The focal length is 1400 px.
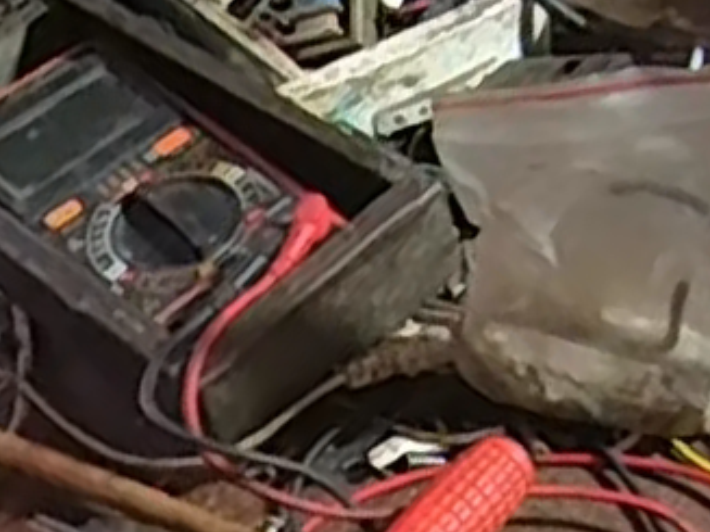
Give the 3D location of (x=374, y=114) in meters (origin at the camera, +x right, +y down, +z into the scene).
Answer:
(0.008, -0.060, 0.563)

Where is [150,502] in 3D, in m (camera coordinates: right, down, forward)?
(-0.061, 0.072, 0.426)

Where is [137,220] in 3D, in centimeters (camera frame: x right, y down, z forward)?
(-7.3, -1.5, 48.5)

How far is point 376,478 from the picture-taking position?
0.44 meters

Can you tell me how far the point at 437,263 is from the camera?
0.48m

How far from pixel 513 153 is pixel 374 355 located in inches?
4.81

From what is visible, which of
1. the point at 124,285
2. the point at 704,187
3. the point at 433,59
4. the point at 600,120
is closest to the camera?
the point at 600,120

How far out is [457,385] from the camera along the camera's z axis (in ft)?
1.50

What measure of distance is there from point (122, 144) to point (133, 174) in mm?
18

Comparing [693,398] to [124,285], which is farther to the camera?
[124,285]

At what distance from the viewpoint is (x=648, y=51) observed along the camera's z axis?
559 mm

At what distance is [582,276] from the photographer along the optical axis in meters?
0.42

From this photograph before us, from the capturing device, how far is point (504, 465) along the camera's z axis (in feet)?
1.29

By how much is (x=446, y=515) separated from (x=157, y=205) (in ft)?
0.55

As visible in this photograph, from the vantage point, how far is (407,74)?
0.56 meters

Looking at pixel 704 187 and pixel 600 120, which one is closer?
pixel 600 120

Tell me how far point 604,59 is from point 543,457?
19.4 cm

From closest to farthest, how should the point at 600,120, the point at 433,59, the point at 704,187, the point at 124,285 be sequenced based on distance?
1. the point at 600,120
2. the point at 704,187
3. the point at 124,285
4. the point at 433,59

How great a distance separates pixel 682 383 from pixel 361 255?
0.11 meters

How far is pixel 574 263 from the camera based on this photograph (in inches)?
16.31

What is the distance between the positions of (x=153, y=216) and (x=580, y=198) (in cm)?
16.2

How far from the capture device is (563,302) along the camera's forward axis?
0.43m
